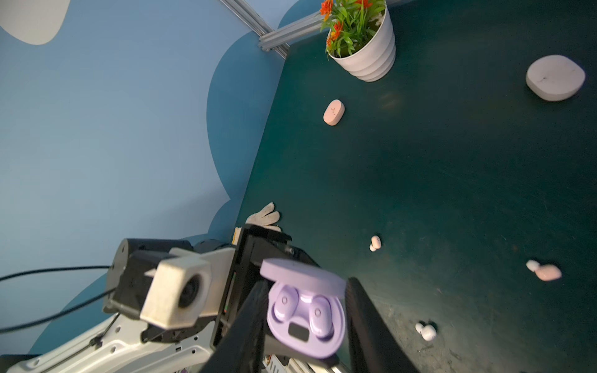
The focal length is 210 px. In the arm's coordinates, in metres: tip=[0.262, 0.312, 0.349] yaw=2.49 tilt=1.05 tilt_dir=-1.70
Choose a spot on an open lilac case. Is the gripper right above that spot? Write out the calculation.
Open lilac case: at (303, 318)
Where the gripper would land: (439, 266)
Gap right in the picture ≈ -0.038 m
Gap up in the picture ≈ -0.023 m
Picture right, in the arm's axes = (cos(yaw), sin(yaw)) = (cos(2.49), sin(2.49)) = (-0.795, 0.606)
Picture up, in the arm's axes = (-sin(yaw), cos(yaw)) = (-0.606, -0.795)
Move = gap right × picture right + gap up × picture up = -0.038 × (-0.795, 0.606) + (-0.023) × (-0.606, -0.795) = (0.044, -0.005) m
Goal = tip + move = (0.262, 0.312) + (0.044, -0.005) = (0.306, 0.307) m
Length of the move = √(0.044² + (-0.005)²) = 0.044 m
Lined up (within 0.02 m)? 0.044 ≥ 0.02, so no
